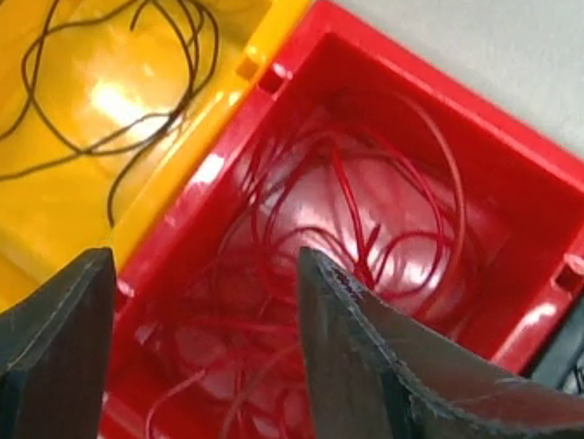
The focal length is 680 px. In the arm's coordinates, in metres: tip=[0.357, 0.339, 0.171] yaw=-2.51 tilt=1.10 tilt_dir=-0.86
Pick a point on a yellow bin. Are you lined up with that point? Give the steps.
Yellow bin: at (9, 233)
Spot straight below the gripper: (260, 296)
Error right in the picture ~ -0.115 m
Error up in the picture ~ 0.029 m
Picture right, in the arm's axes = (cos(yaw), sin(yaw)) = (cos(-2.51), sin(-2.51)) = (-0.807, -0.590)
Picture up, in the arm's axes = (-sin(yaw), cos(yaw)) = (0.590, -0.807)
Move = error right * picture right + error up * picture up = -0.115 * (-0.807, -0.590) + 0.029 * (0.590, -0.807) = (0.110, 0.044) m
Goal = tip + move = (0.357, 0.339) + (0.110, 0.044) = (0.467, 0.383) m
Distance to move = sqrt(0.110**2 + 0.044**2) = 0.118 m
Lined up (within 0.02 m)? 0.118 >= 0.02, so no
